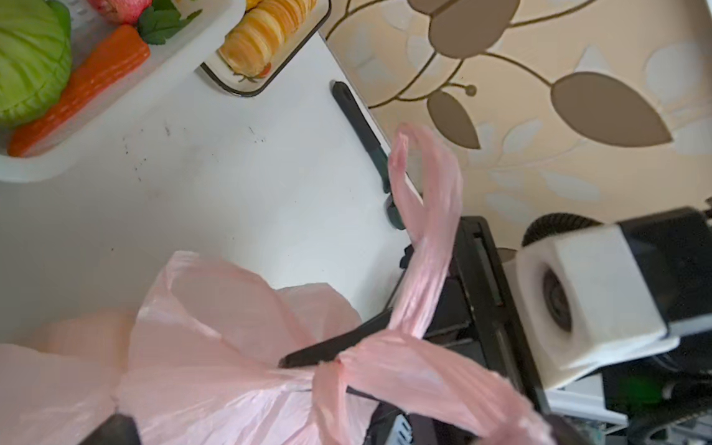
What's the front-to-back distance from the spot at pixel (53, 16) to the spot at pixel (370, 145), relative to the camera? ~33.4 cm
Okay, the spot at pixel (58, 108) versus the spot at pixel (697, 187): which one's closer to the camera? The spot at pixel (58, 108)
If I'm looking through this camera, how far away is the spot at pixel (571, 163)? ~61.4 cm
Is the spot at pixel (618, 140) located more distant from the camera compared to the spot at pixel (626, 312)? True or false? True
